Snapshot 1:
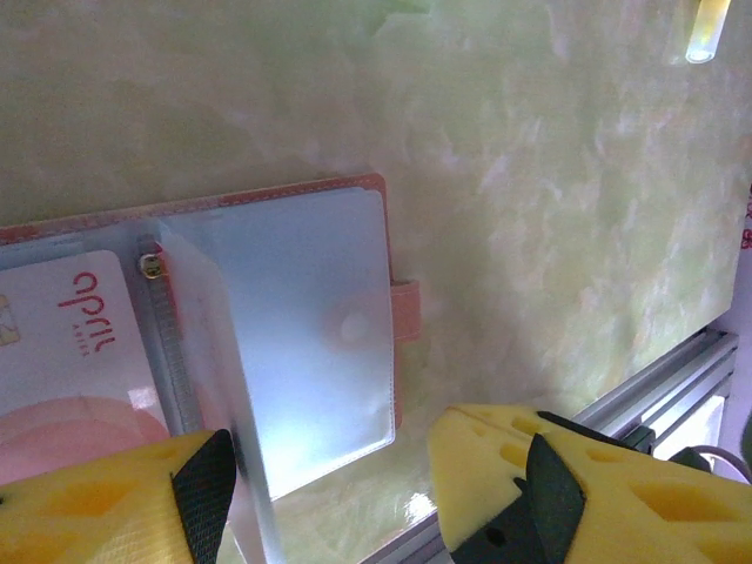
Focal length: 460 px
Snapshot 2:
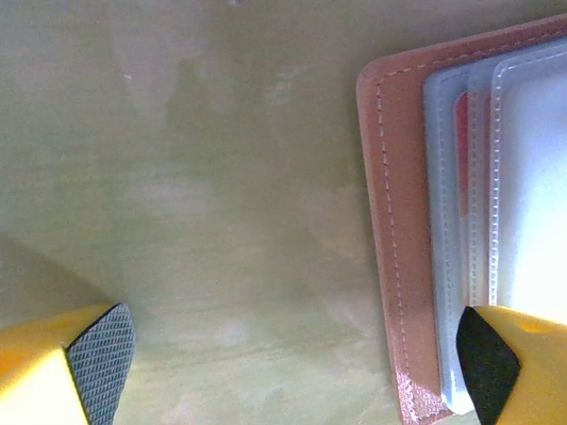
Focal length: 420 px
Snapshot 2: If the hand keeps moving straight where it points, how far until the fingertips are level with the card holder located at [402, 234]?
0.7 centimeters
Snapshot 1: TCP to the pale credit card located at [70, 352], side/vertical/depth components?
7.3 centimeters left, 0.5 centimeters up and 1.6 centimeters forward
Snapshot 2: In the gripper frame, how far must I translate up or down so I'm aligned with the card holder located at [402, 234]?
1.4 centimeters up
